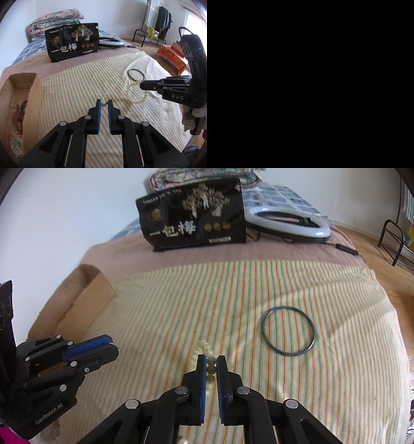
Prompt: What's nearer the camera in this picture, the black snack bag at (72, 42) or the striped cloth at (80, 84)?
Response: striped cloth

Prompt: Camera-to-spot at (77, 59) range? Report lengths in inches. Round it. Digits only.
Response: 13

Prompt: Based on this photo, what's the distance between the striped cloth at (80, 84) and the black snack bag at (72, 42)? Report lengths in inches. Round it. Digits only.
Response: 8

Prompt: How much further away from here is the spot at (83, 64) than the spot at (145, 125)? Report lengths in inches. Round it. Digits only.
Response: 9

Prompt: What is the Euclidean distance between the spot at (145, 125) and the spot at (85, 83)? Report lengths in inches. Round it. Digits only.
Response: 8

